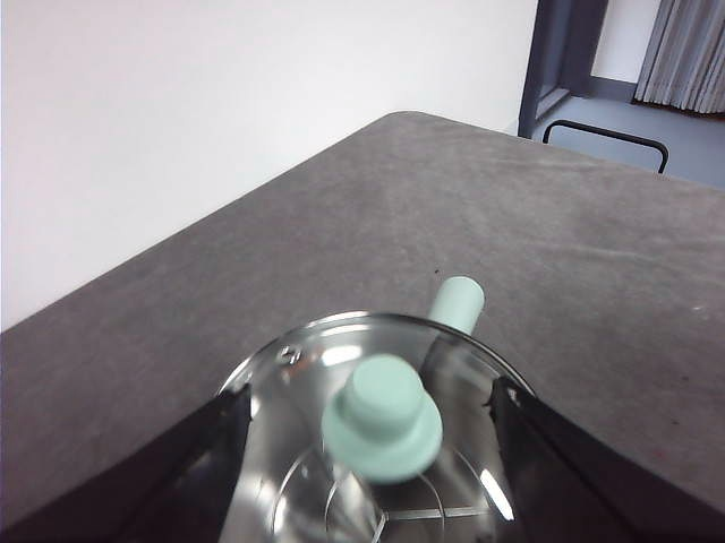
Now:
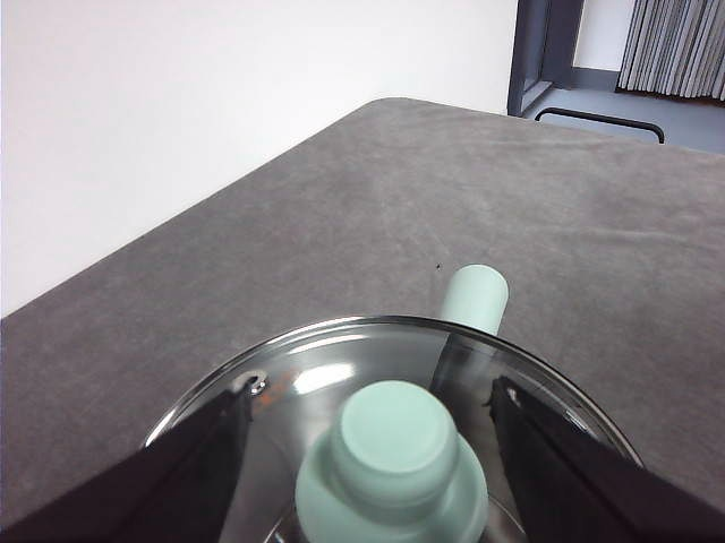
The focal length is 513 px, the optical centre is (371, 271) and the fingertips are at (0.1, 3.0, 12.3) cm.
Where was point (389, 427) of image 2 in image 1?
[382, 383]
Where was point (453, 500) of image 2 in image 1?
[418, 430]
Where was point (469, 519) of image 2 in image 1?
[427, 442]
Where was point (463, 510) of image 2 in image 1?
[424, 437]
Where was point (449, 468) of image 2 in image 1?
[415, 411]
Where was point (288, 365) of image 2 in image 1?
[315, 345]
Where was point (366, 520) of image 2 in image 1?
[365, 439]
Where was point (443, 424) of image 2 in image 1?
[414, 383]
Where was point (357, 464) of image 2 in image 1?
[361, 402]
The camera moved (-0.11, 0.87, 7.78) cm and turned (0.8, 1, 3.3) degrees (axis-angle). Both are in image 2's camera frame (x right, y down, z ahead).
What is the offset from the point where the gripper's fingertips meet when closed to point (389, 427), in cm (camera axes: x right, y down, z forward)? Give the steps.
Same point in image 1: (382, 383)
Lens distortion: small
Without the rotation = (382, 383) rotated by (-0.8, -1, -3.3) degrees = (380, 390)
Shift in y = 390 - 427 = -37 px
Pixels from centre = 390 - 271 = 119 px
Depth = (focal length × move down - pixels from centre × move ahead) / shift = (513 × 0.87 - 119 × 7.78) / (-37) = (446.31 - 925.82) / (-37) = -479.51 / (-37) = 13.0 cm
Right of the camera = (x - centre x) × depth / focal length = (389 - 371) × 13.0 / 513 = 0.5 cm
Down from the camera = (y - centre y) × depth / focal length = (427 - 271) × 13.0 / 513 = 4.0 cm
From the fingertips = (right, down, depth) - fingertips = (0.5, 4.0, 13.0) - (0.1, 3.0, 12.3) = (0.4, 1.0, 0.7) cm
If I closed now, would that point be between the fingertips? maybe
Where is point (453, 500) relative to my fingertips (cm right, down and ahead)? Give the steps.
Same point in image 1: (418, 430)
Lens distortion: small
Without the rotation = (418, 430) rotated by (-0.8, -1, -3.3) degrees = (418, 435)
Shift in y = 435 - 500 = -65 px
Pixels from centre = 435 - 271 = 164 px
Depth = (focal length × move down - pixels from centre × move ahead) / shift = (513 × 0.87 - 164 × 7.78) / (-65) = (446.31 - 1275.92) / (-65) = -829.61 / (-65) = 12.8 cm
Right of the camera = (x - centre x) × depth / focal length = (453 - 371) × 12.8 / 513 = 2.0 cm
Down from the camera = (y - centre y) × depth / focal length = (500 - 271) × 12.8 / 513 = 5.7 cm
From the fingertips = (right, down, depth) - fingertips = (2.0, 5.7, 12.8) - (0.1, 3.0, 12.3) = (1.9, 2.7, 0.5) cm
If I closed now, would that point be between the fingertips? no
